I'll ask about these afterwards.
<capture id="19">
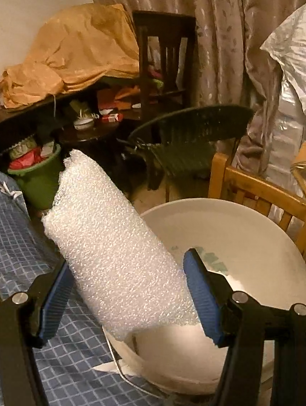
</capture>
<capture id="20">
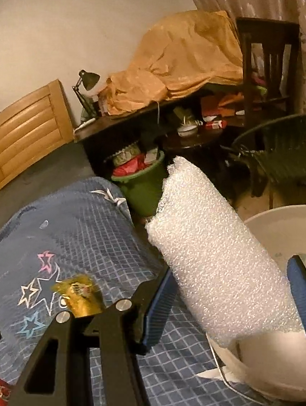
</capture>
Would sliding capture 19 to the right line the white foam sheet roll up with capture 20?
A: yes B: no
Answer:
A
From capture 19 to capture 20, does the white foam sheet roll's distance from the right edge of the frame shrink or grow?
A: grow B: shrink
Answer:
B
